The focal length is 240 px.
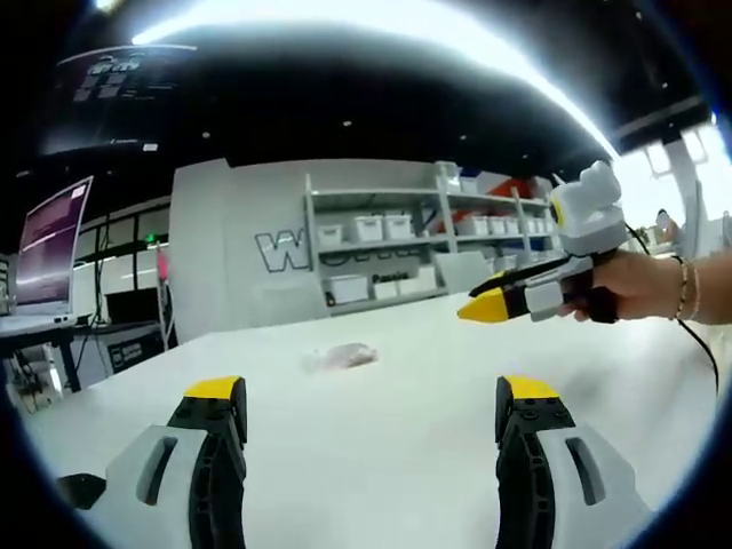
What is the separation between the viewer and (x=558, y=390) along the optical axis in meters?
0.154

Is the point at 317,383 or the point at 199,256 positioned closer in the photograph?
the point at 317,383

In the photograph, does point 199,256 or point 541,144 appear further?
point 541,144

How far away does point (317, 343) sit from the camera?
0.580 meters

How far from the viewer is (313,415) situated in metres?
0.215

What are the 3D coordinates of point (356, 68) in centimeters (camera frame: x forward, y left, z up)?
(155.3, 11.3, 179.6)

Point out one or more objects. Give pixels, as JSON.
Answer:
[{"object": "long ceiling light", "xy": [378, 29]}]

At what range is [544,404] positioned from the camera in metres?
0.073

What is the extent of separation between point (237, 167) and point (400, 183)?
2.244 meters

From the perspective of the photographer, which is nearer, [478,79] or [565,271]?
[565,271]

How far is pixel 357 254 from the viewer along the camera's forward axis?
9.427 ft

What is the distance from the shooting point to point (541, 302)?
6.30 inches

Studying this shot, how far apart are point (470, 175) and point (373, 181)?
76.78 inches

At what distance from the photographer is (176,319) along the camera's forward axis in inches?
77.10

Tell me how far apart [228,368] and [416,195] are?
2669 mm

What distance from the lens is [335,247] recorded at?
227.9 centimetres

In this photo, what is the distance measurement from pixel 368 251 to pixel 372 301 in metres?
0.660

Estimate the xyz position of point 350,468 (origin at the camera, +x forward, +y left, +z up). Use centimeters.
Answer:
(12.9, 1.3, -13.5)
